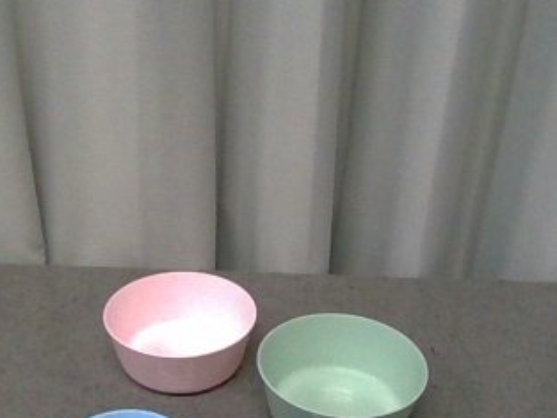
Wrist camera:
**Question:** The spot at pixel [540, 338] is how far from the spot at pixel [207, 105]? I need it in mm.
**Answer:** 349 mm.

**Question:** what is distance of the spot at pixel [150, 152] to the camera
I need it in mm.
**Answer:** 626 mm.

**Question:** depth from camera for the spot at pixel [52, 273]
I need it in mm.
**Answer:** 675 mm.

